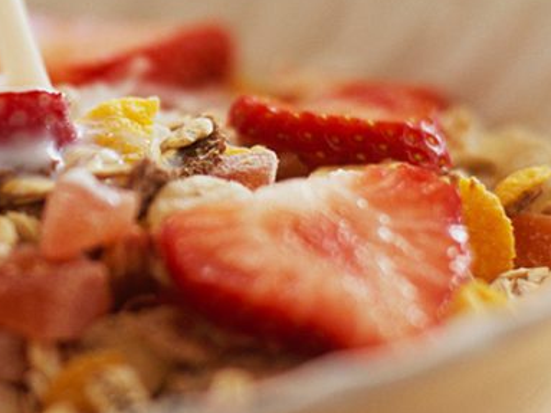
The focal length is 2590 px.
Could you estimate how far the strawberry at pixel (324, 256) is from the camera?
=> 10.6 in
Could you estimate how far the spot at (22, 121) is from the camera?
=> 11.3 in
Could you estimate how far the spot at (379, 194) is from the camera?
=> 11.1 in
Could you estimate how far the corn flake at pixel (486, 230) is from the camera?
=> 11.4 in
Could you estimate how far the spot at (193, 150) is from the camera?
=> 11.5 in
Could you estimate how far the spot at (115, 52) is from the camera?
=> 13.9 in
